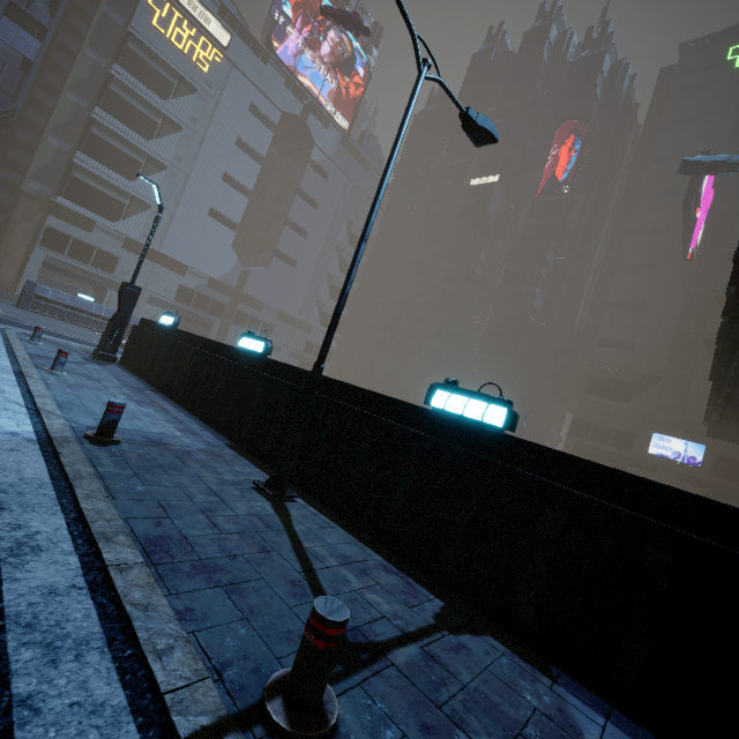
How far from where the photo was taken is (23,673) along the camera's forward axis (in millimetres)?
1858

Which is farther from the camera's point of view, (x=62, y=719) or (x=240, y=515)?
(x=240, y=515)

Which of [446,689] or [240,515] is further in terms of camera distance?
[240,515]

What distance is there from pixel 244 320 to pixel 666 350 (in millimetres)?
64017

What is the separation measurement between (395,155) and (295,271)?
66.4 m

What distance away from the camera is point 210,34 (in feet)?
170

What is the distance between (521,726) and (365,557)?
2.25m

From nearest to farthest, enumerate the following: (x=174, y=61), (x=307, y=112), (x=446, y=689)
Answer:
1. (x=446, y=689)
2. (x=174, y=61)
3. (x=307, y=112)

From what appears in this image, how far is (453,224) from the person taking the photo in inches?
3132

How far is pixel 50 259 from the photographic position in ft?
147

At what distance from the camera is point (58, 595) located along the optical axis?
2420mm

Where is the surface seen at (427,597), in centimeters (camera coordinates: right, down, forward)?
(64, 252, 408)

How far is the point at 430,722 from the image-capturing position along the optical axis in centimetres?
241

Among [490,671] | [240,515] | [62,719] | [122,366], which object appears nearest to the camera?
[62,719]

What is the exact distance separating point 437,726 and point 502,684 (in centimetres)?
97

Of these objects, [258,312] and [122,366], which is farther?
[258,312]

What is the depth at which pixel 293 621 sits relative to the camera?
9.62ft

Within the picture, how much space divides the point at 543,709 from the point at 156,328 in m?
14.4

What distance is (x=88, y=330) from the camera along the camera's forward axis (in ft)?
84.8

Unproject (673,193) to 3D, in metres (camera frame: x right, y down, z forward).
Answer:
(45.34, -26.24, 55.06)

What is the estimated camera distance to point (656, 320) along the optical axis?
51875 mm

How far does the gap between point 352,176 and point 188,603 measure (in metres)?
82.7

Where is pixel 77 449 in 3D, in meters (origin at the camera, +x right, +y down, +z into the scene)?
(-3.78, 1.04, 4.79)
